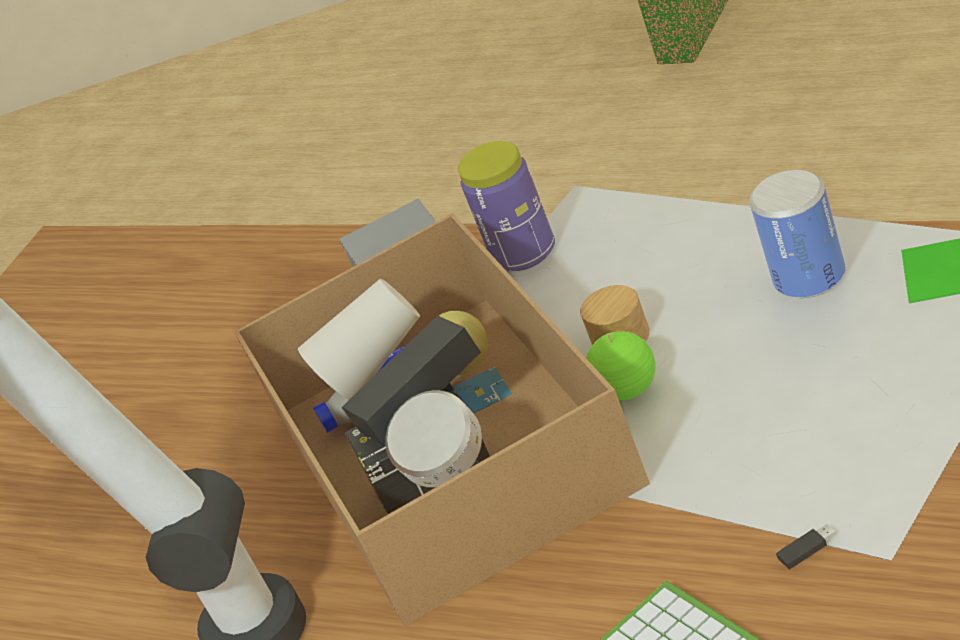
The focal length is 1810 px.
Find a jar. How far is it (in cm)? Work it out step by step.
Location: (506, 205)
Opposite edges: (482, 145), (530, 267)
Size in pixels = sqrt((530 - 482)^2 + (267 - 145)^2) = 131 px
Physical size ≈ 14.3 cm
Distance from the camera = focal length * physical size / size in pixels = 1810 * 14.3 / 131 = 197.6 cm
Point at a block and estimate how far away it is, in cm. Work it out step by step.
Location: (411, 375)
Opposite edges: (359, 429), (464, 328)
Size in pixels = sqrt((464 - 359)^2 + (429 - 328)^2) = 146 px
Physical size ≈ 13.8 cm
Distance from the camera = focal length * physical size / size in pixels = 1810 * 13.8 / 146 = 171.1 cm
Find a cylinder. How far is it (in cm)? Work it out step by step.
Location: (614, 313)
Opposite edges: (586, 328), (642, 308)
Size in pixels = sqrt((642 - 586)^2 + (328 - 308)^2) = 59 px
Physical size ≈ 6.0 cm
Distance from the camera = focal length * physical size / size in pixels = 1810 * 6.0 / 59 = 184.1 cm
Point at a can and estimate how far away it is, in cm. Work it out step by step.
Location: (433, 438)
Opposite edges: (400, 471), (465, 406)
Size in pixels = sqrt((465 - 400)^2 + (471 - 406)^2) = 92 px
Physical size ≈ 8.3 cm
Distance from the camera = focal length * physical size / size in pixels = 1810 * 8.3 / 92 = 163.3 cm
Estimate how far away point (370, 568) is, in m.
1.683
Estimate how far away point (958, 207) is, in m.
2.951
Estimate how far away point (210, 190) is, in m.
3.798
